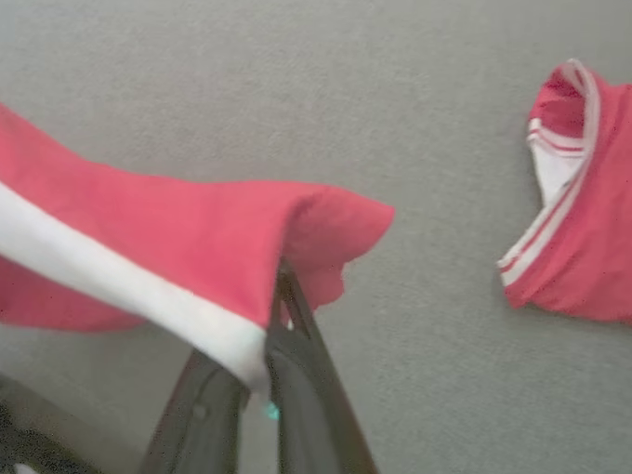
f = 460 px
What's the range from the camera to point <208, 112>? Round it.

16 inches, roughly.

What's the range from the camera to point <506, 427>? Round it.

13 inches, roughly.

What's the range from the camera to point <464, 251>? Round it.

14 inches, roughly.

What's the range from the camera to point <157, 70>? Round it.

17 inches, roughly.

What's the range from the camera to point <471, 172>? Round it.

15 inches, roughly.

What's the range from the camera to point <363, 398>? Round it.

13 inches, roughly.

